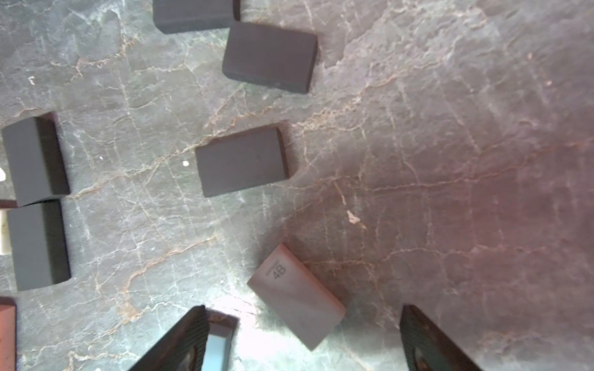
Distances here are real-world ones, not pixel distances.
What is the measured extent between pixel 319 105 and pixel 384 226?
2.62 inches

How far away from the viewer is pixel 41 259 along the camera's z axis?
134mm

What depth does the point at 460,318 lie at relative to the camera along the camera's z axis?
0.109 meters

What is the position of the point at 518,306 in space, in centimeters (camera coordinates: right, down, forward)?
(10.4, 5.3, 10.5)

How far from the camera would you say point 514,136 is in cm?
10.6

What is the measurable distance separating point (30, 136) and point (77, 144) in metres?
0.021

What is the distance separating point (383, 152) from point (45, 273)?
195 millimetres

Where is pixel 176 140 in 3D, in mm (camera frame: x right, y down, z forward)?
(-68, -24, 133)

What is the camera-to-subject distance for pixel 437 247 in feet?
0.364

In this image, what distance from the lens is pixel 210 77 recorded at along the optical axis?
0.131 meters

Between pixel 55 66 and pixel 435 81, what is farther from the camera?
pixel 55 66

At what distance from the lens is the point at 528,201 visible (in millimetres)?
105

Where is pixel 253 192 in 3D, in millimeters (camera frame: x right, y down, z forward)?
(-23, 3, 126)

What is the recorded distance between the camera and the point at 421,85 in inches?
4.46

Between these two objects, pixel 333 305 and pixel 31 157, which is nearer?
pixel 333 305

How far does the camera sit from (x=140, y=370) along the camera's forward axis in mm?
65

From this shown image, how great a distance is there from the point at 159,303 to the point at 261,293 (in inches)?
2.54

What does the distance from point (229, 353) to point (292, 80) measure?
0.135 metres

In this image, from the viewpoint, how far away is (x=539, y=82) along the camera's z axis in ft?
0.345

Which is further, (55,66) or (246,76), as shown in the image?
(55,66)

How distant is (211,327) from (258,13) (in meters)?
0.158
